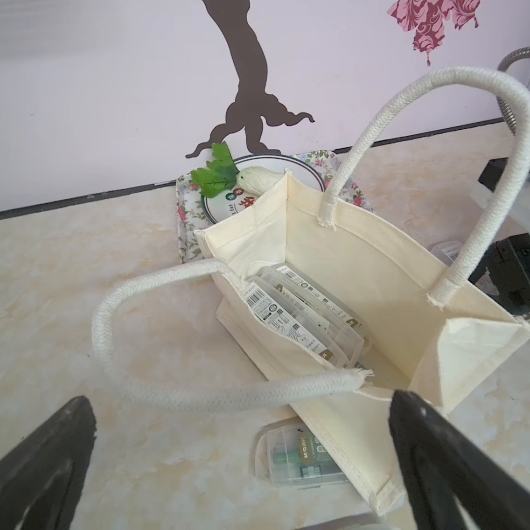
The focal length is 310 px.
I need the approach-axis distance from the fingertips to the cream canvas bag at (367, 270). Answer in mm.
198

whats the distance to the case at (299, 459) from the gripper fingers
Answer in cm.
23.1

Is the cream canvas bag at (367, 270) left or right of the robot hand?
right

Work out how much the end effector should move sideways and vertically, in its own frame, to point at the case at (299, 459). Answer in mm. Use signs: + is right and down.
(55, 200)

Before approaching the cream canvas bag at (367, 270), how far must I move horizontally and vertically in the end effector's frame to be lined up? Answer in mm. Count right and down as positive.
(127, 75)

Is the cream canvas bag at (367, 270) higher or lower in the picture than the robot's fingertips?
higher

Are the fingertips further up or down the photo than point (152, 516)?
up

